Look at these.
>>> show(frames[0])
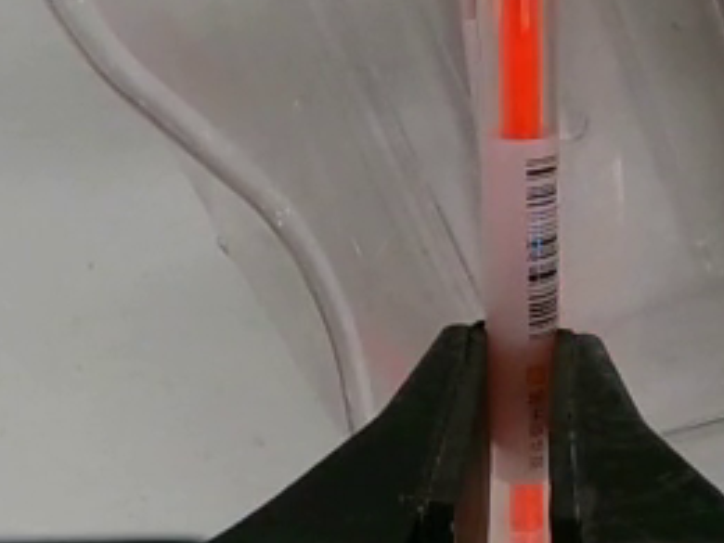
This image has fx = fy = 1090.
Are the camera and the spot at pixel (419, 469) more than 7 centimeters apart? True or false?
true
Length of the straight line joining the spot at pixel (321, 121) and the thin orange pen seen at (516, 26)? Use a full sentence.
The Euclidean distance from the spot at pixel (321, 121) to the thin orange pen seen at (516, 26) measures 8.6 centimeters.
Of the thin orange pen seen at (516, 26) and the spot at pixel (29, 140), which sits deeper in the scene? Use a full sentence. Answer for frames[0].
As for the thin orange pen seen at (516, 26) and the spot at pixel (29, 140), the farther away is the spot at pixel (29, 140).
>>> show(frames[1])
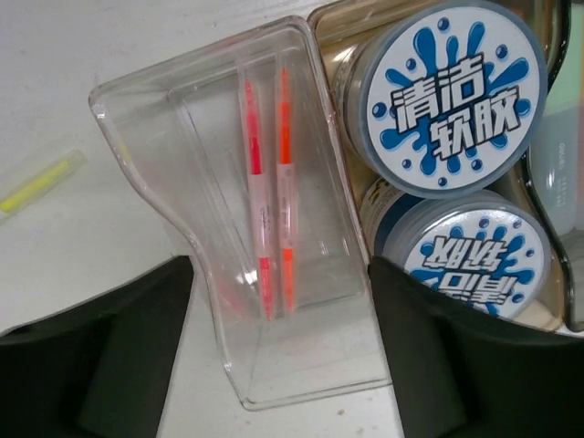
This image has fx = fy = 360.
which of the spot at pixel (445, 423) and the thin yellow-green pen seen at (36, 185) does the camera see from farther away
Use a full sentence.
Given the spot at pixel (445, 423) and the thin yellow-green pen seen at (36, 185), the farther one from the lens is the thin yellow-green pen seen at (36, 185).
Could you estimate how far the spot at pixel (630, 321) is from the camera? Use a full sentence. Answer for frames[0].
The scene depth at the spot at pixel (630, 321) is 20.9 centimeters.
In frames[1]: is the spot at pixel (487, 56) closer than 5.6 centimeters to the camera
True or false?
false
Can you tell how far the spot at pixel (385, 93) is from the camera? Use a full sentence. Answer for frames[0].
The camera sees the spot at pixel (385, 93) at a depth of 20.2 centimeters.
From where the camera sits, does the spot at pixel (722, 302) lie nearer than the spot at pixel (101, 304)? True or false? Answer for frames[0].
true
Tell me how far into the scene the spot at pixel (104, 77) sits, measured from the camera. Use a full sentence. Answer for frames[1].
The z-distance from the camera to the spot at pixel (104, 77) is 17.7 centimeters.
